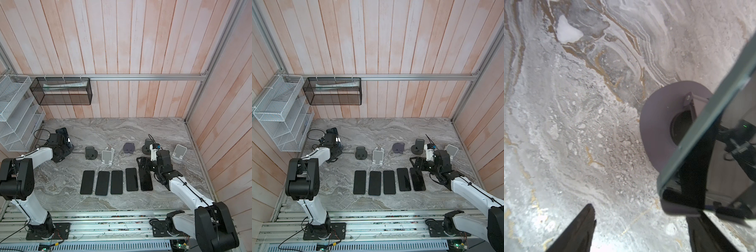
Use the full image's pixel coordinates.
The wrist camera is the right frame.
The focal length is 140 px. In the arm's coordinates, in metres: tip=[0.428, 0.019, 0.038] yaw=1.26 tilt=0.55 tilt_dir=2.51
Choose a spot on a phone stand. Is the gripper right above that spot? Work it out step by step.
Phone stand: at (657, 122)
Where the gripper would land: (632, 195)
Error right in the image ~ 0.022 m
Error up in the image ~ 0.059 m
Image right, in the arm's axes = (cos(yaw), sin(yaw)) = (cos(1.26), sin(1.26)) = (0.306, 0.952)
Image up, in the arm's axes = (-sin(yaw), cos(yaw)) = (-0.952, 0.306)
Move = error right * image right + error up * image up = 0.022 * (0.306, 0.952) + 0.059 * (-0.952, 0.306) = (-0.049, 0.039) m
Target = tip + move = (0.428, 0.019) + (-0.049, 0.039) = (0.379, 0.058) m
Distance to move = sqrt((-0.049)**2 + 0.039**2) = 0.063 m
Lined up (within 0.02 m)? 0.063 >= 0.02, so no
